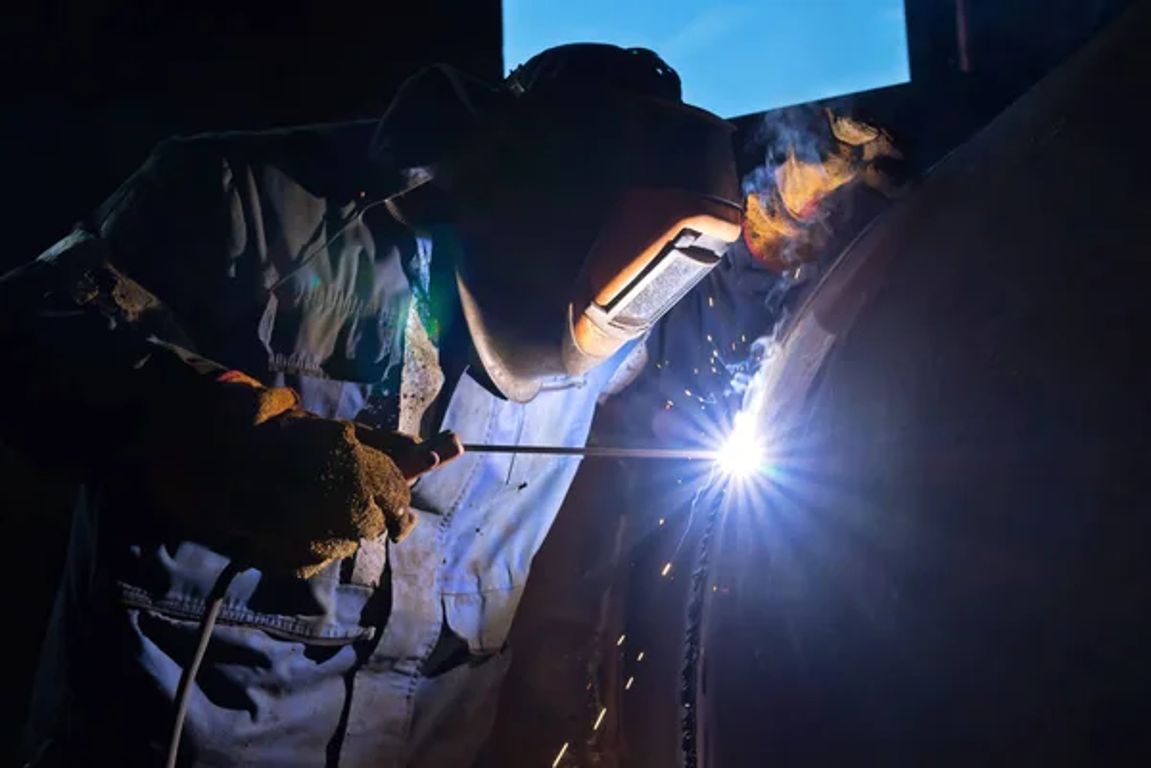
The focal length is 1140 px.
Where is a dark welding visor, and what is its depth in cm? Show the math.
Location: (645, 267)
Opposite edges: (564, 356), (708, 198)
Apparent size = √((708 − 564)² + (356 − 198)²) = 214 px
Real size ≈ 19.5 cm
Depth = focal length × real size ÷ apparent size = 1140 × 19.5 ÷ 214 = 103.9 cm
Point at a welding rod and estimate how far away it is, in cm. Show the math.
Location: (597, 452)
Opposite edges: (465, 448), (718, 456)
Apparent size = √((718 − 465)² + (456 − 448)²) = 253 px
Real size ≈ 22.8 cm
Depth = focal length × real size ÷ apparent size = 1140 × 22.8 ÷ 253 = 102.7 cm
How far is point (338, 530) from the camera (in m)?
0.925
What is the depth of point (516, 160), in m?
1.080
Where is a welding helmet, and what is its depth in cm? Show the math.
Location: (584, 210)
Opposite edges: (499, 390), (657, 56)
Apparent size = √((657 − 499)² + (390 − 56)²) = 369 px
Real size ≈ 34.7 cm
Depth = focal length × real size ÷ apparent size = 1140 × 34.7 ÷ 369 = 107.2 cm
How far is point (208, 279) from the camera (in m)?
1.076
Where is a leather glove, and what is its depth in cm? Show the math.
Location: (282, 477)
Opposite edges: (152, 450), (409, 500)
Apparent size = √((409 − 152)² + (500 − 450)²) = 262 px
Real size ≈ 21.5 cm
Depth = focal length × real size ÷ apparent size = 1140 × 21.5 ÷ 262 = 93.5 cm
